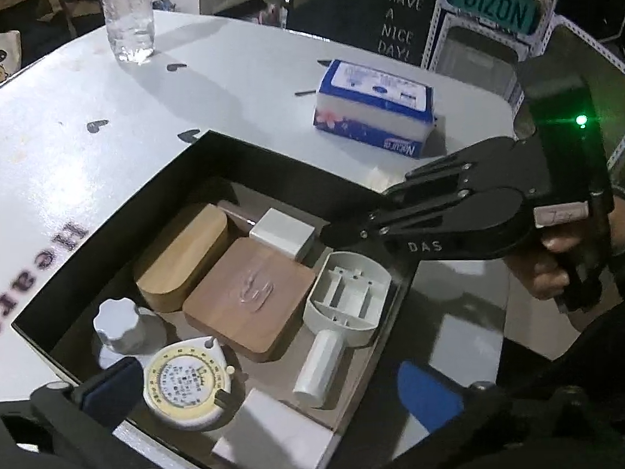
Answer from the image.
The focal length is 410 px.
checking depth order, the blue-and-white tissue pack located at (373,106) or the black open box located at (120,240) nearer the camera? the black open box
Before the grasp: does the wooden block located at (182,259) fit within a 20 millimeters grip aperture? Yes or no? no
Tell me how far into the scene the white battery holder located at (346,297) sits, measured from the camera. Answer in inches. around 10.5 inches
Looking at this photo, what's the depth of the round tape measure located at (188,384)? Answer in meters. around 0.224 meters
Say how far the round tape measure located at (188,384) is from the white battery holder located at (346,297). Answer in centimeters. around 11.6 centimeters
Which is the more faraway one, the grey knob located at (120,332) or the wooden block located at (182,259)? the wooden block
